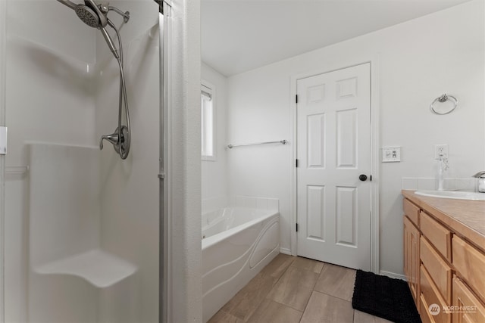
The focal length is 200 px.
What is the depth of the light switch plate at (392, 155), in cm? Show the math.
Edge pixels: (381, 154), (400, 154)
True size ≈ 17.7 cm
Apparent size = 400 − 381 = 19 px
Distance = focal length × true size ÷ apparent size = 200 × 17.7 ÷ 19 = 186.3 cm
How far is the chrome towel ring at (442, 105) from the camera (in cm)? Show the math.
Edge pixels: (430, 104), (457, 104)
True size ≈ 22.2 cm
Apparent size = 457 − 430 = 27 px
Distance = focal length × true size ÷ apparent size = 200 × 22.2 ÷ 27 = 164.4 cm
